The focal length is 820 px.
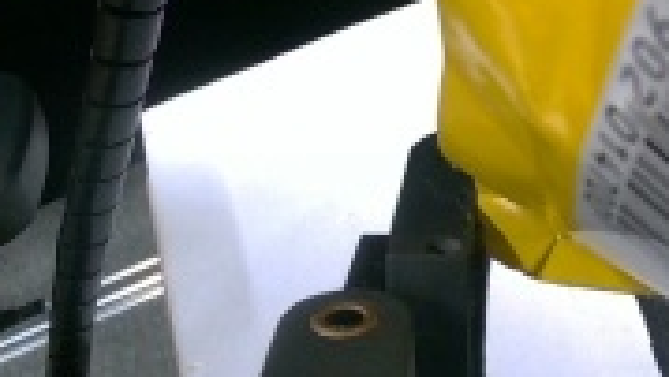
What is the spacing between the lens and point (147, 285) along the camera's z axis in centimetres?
131.1

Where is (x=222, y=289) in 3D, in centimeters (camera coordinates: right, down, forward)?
(-3.9, 3.6, 31.2)

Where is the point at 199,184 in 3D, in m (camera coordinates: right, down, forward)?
(-0.054, -0.002, 0.358)

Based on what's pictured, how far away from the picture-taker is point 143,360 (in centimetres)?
121.7

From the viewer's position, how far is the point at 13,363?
4.228ft

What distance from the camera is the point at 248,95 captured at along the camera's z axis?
391 mm

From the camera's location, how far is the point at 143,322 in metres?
1.264

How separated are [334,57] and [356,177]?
83mm

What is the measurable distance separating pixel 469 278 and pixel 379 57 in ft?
0.992

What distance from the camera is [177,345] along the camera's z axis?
0.303m

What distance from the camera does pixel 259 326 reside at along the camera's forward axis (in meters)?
0.294

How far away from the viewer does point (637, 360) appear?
23.5cm

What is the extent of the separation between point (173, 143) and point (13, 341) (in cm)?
104.5

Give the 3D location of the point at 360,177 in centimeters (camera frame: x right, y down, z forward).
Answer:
(1.2, -0.5, 32.9)

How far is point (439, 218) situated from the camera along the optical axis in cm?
9.1
